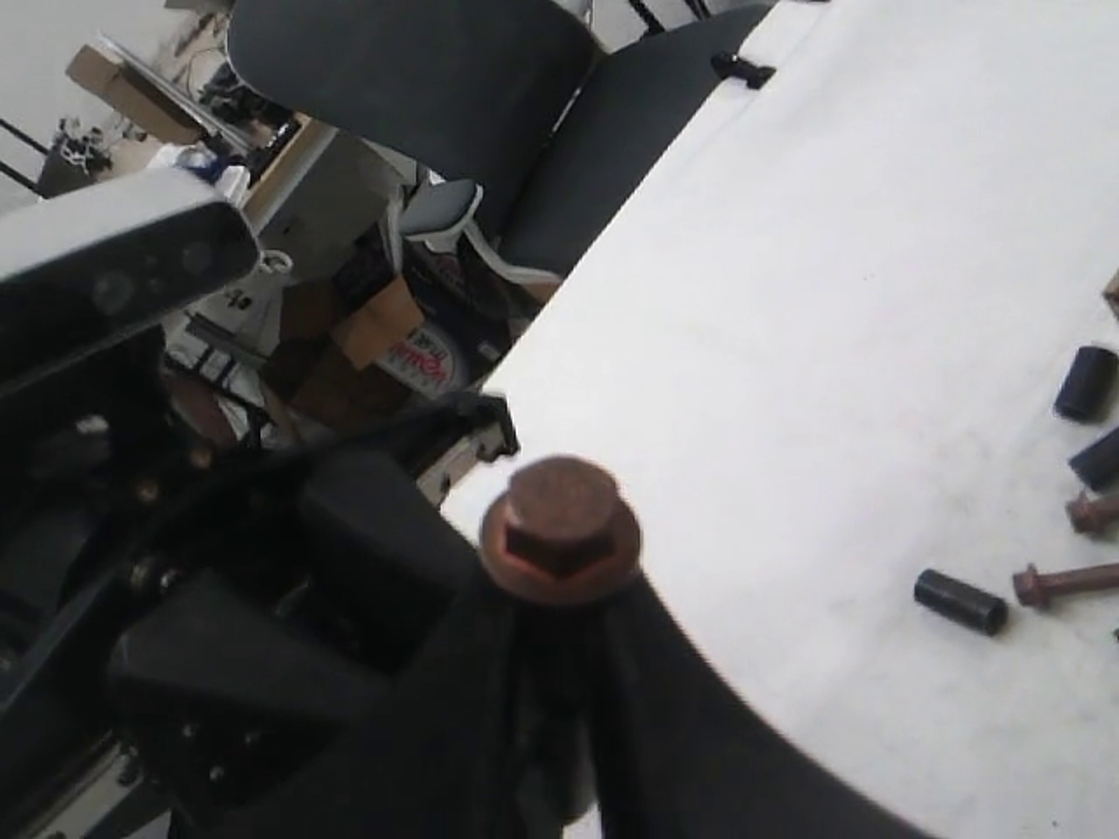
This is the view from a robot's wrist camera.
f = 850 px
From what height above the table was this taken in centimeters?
Approximately 38.7cm.
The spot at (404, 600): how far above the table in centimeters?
Approximately 28.7cm.
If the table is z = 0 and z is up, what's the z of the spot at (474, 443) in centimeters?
Approximately 26.0cm.
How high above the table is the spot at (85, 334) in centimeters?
Approximately 34.9cm.
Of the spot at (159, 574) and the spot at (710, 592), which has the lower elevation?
The spot at (710, 592).
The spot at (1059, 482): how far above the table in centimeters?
Approximately 0.0cm.
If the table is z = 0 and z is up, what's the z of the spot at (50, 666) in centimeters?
Approximately 33.0cm.
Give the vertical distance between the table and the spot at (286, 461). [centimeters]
Approximately 30.6cm.
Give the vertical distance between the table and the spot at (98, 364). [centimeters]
Approximately 34.0cm.
